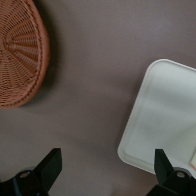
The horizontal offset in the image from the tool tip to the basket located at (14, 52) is 9 inches to the left.
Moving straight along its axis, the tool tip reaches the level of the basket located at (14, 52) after 9 inches.
